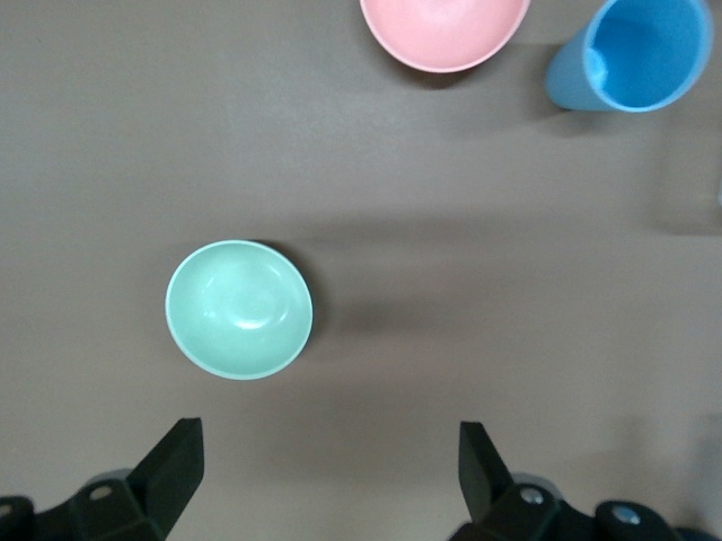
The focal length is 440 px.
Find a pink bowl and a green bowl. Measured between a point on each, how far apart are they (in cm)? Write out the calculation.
Pink bowl: at (440, 36), depth ≈ 38.0 cm
Green bowl: at (239, 309), depth ≈ 45.1 cm
Gap in the image plane ≈ 31.4 cm
Depth gap = 45.1 - 38.0 = 7.1 cm
Total distance = sqrt(gap in the image plane^2 + depth gap^2) = sqrt(31.4^2 + 7.1^2) = 32.2 cm
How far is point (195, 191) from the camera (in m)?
0.429
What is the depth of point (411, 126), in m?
0.413
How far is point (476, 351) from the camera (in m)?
0.470
